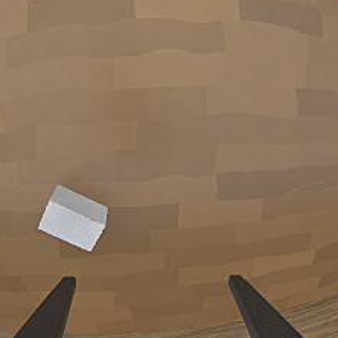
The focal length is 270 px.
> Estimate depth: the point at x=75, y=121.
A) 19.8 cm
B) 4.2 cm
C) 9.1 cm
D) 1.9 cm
A
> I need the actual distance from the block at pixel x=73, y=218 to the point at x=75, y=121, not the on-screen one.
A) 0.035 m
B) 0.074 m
B
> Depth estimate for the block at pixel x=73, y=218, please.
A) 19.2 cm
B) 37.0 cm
A
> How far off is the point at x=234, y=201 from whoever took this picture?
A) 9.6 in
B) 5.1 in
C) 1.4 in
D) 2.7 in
A
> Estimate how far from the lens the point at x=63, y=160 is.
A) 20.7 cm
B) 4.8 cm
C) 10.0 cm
A
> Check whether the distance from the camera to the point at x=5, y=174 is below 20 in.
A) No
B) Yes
B
